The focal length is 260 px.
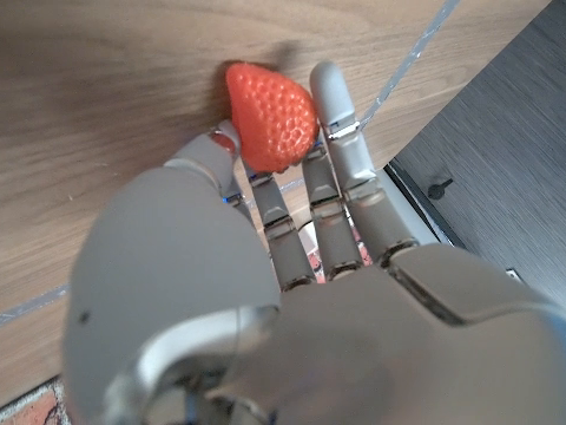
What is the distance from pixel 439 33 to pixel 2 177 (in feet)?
0.818

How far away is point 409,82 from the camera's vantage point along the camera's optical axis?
0.734 feet

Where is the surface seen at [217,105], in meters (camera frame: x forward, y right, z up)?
(0.113, -0.029, 0.043)

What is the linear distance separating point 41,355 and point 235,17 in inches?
10.66

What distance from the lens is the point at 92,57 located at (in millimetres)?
72

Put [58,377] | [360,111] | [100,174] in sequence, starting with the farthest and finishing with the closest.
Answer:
[58,377] → [360,111] → [100,174]

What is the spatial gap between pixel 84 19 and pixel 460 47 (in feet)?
0.889

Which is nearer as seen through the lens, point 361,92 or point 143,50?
point 143,50

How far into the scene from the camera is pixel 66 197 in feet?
0.333

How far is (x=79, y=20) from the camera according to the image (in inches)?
2.52

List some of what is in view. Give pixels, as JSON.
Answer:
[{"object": "red strawberry-shaped ball", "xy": [270, 113]}]

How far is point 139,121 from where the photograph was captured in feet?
0.315

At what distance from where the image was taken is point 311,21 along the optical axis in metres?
0.112

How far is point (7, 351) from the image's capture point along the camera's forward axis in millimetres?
162

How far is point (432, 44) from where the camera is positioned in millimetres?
196

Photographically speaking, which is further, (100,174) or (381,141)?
(381,141)

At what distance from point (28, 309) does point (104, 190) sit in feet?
0.324

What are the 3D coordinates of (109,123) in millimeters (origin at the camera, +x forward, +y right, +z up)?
(89, -62, 29)
